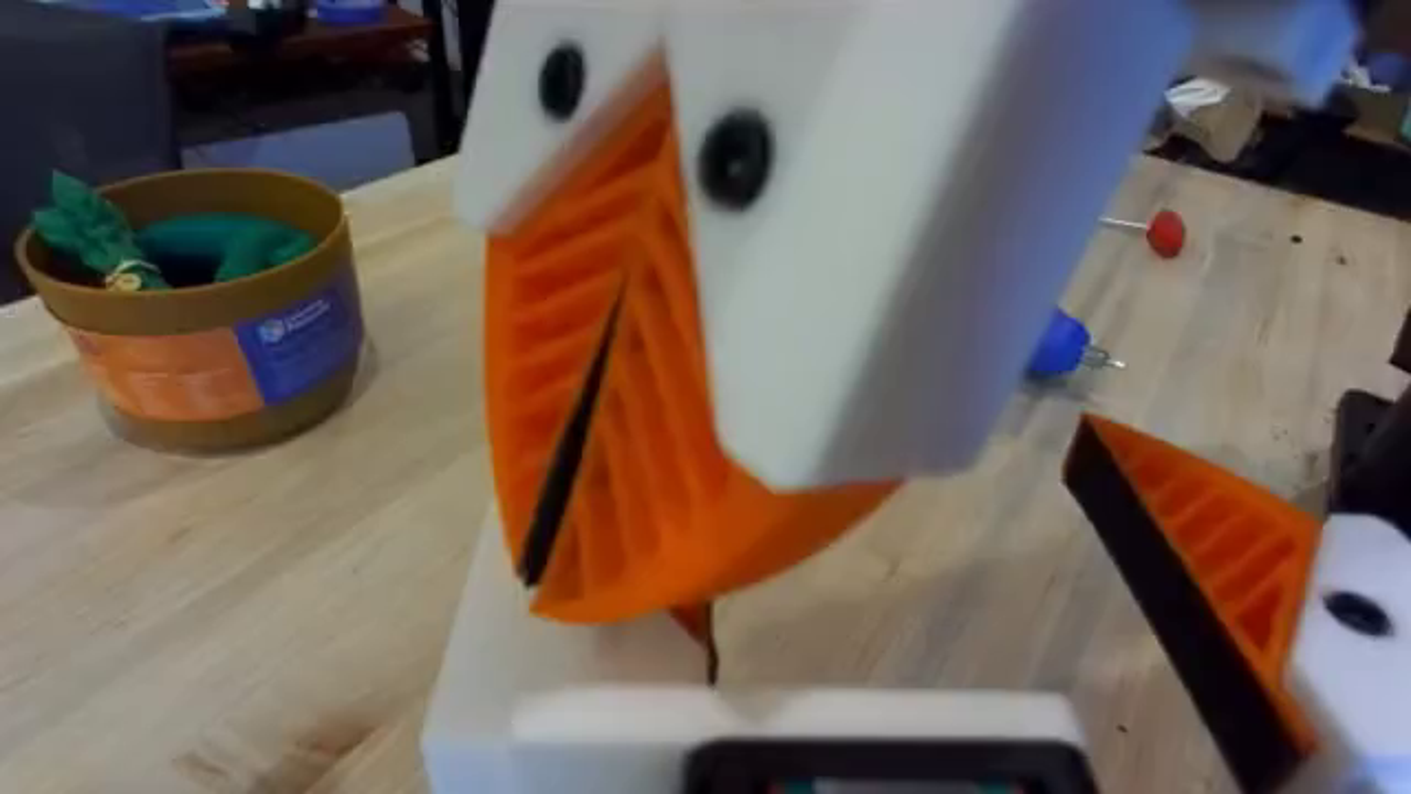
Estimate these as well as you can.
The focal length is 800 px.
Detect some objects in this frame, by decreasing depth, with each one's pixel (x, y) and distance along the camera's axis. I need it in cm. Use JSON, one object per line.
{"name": "red-handled screwdriver", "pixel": [1165, 234], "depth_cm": 65.7}
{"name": "blue screwdriver", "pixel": [1065, 345], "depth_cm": 48.1}
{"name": "brown plastic tub", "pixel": [254, 360], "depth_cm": 37.4}

